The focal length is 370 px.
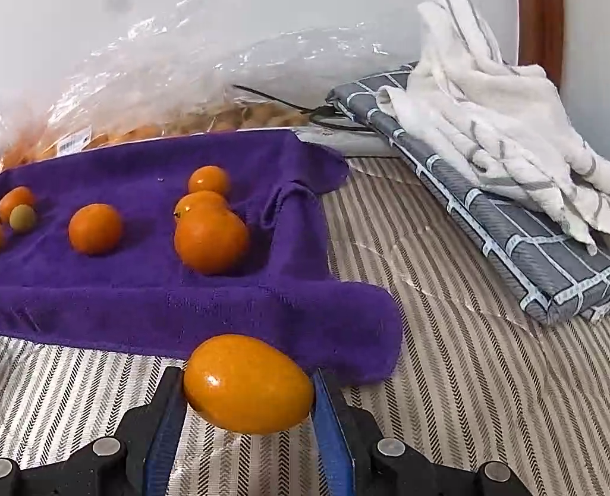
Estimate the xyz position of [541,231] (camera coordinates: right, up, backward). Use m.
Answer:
(0.157, 0.014, -0.206)

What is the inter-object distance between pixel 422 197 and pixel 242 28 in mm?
276

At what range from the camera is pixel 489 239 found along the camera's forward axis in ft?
0.682

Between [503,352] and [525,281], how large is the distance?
4.6 centimetres

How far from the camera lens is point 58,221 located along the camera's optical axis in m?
0.267

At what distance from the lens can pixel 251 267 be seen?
7.98 inches

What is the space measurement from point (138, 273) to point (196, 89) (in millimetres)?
251

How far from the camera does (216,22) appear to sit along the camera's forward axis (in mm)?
353

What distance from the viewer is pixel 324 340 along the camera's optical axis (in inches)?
6.06

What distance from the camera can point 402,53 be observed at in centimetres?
37.6

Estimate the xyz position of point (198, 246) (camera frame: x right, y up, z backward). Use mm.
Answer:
(-56, 1, -189)

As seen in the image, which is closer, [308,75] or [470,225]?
[470,225]

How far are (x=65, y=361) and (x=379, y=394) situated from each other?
0.533ft

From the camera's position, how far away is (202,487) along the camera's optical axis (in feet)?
0.374

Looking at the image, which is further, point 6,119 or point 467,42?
point 6,119

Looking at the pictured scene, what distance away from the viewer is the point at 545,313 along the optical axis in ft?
0.538

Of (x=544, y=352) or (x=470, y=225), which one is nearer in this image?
(x=544, y=352)
